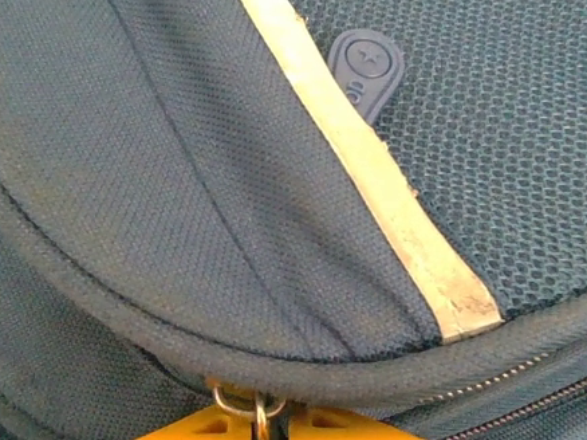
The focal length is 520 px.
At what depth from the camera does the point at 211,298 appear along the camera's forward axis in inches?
2.70

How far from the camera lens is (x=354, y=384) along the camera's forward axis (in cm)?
6.6

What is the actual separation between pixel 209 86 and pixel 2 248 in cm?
5.1

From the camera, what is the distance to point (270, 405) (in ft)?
0.251

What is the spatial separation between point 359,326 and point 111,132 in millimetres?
46

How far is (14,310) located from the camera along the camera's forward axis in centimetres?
9.5

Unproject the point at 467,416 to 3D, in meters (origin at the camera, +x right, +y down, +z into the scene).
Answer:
(0.031, 0.036, 0.095)

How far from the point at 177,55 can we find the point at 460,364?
0.061 meters

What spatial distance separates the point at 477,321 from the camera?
0.226 ft

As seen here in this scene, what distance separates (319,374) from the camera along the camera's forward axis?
0.216ft

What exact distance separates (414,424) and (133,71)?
7.5 cm

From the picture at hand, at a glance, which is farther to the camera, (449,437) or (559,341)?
(449,437)

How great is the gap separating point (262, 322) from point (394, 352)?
17mm

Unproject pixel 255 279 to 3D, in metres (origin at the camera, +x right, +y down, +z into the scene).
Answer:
(-0.005, 0.008, 0.072)

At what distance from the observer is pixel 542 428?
4.20 inches

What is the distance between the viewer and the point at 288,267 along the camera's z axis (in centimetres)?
7.2

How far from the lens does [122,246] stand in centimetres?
6.9

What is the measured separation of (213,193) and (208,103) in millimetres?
14

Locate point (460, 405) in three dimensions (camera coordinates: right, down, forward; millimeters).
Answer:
(29, 32, 91)
